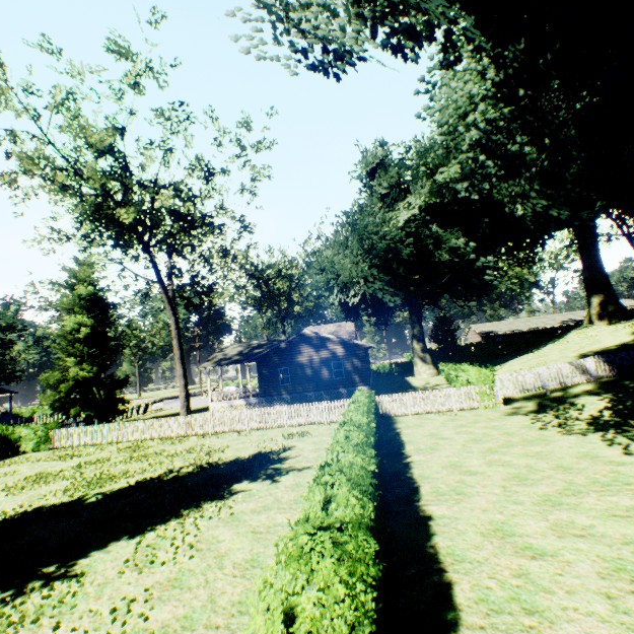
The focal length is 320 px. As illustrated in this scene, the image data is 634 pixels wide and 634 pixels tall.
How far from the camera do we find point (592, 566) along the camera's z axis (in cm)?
546

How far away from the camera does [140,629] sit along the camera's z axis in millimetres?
5369

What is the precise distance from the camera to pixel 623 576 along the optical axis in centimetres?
516

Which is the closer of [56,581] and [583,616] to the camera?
[583,616]

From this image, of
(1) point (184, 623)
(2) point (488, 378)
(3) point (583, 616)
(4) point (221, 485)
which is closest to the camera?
(3) point (583, 616)

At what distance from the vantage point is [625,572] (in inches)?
206

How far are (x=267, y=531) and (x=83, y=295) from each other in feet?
99.9

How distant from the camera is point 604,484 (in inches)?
321

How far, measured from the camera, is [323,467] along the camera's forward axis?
682 cm

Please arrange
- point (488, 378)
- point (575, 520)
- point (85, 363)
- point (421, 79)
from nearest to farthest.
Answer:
1. point (575, 520)
2. point (421, 79)
3. point (488, 378)
4. point (85, 363)

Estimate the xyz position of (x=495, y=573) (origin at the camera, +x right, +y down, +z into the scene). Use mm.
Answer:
(3076, 4424, 5584)

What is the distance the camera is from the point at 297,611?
9.91 ft

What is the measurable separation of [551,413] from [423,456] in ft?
27.4

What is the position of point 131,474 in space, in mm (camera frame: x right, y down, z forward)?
(-8187, 6964, 14403)

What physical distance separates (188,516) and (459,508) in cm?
739

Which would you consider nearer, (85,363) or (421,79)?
(421,79)

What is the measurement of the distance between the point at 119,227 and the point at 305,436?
17.3m

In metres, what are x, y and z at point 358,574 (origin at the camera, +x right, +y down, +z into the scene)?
(0.44, 2.74, 3.46)

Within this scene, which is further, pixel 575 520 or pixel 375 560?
pixel 575 520

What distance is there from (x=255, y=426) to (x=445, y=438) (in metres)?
11.6

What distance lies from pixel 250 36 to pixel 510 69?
9156mm

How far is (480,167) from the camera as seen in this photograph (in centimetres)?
1149

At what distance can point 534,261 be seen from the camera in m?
36.8
